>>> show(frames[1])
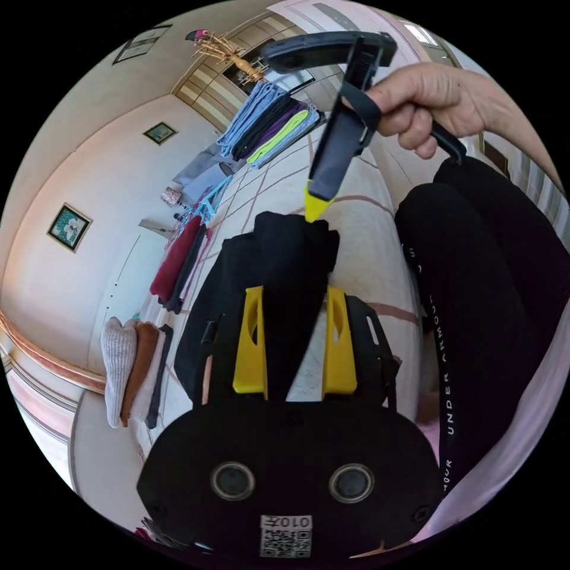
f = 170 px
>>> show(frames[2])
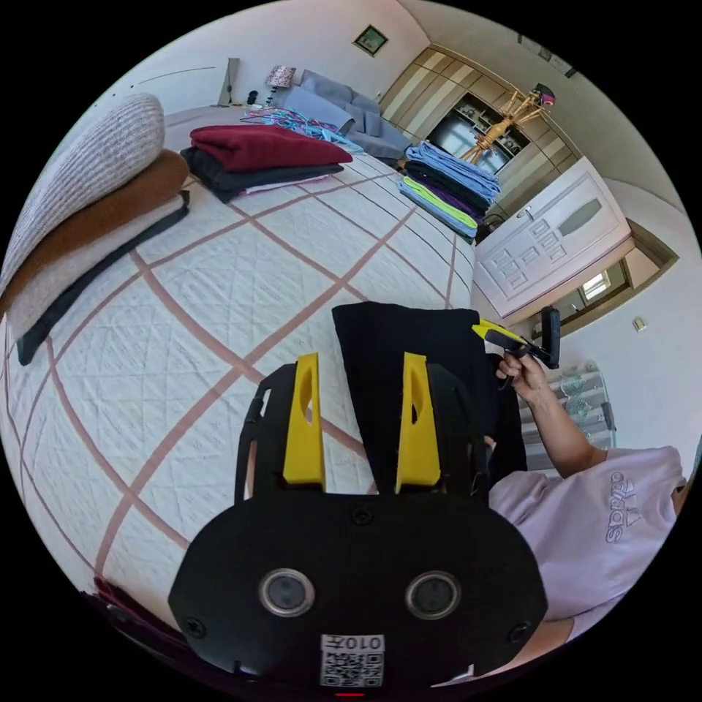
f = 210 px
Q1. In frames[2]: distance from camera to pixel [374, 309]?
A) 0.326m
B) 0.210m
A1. A

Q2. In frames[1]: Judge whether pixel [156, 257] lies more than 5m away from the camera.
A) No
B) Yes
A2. A

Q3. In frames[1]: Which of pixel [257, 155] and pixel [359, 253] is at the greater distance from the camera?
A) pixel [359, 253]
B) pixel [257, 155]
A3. B

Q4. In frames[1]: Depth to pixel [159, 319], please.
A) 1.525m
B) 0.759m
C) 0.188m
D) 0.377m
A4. B

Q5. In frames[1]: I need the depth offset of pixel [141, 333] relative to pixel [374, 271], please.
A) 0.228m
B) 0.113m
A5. A

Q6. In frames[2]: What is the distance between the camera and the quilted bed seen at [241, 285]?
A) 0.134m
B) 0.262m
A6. B

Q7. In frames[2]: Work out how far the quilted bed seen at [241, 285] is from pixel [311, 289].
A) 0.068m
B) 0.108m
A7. B

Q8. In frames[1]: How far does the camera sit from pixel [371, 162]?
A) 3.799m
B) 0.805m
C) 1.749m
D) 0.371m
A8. D

